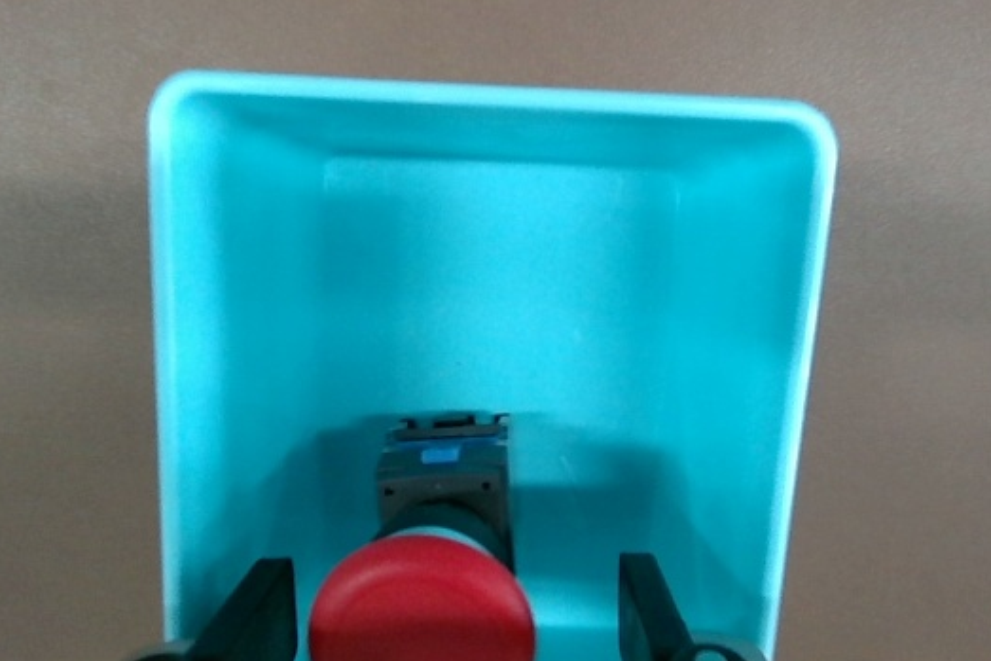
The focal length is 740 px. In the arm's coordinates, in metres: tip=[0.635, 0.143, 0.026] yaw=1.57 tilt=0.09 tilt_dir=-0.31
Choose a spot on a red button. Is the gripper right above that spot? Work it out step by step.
Red button: at (419, 622)
Where the gripper would land: (458, 586)
Error right in the image ≈ -0.002 m
Error up in the image ≈ 0.018 m, after correcting for the viewing angle (in raw pixels, the point is below the landing spot)
Image right, in the arm's axes = (cos(yaw), sin(yaw)) = (cos(1.57), sin(1.57)) = (0.001, 1.000)
Image up, in the arm's axes = (-sin(yaw), cos(yaw)) = (-1.000, 0.001)
Move = error right · image right + error up · image up = -0.002 · (0.001, 1.000) + 0.018 · (-1.000, 0.001) = (-0.018, -0.002) m
Goal = tip + move = (0.635, 0.143) + (-0.018, -0.002) = (0.617, 0.141) m
Length of the move = √((-0.018)² + (-0.002)²) = 0.018 m
Lined up (within 0.02 m)? 0.018 < 0.02, so yes
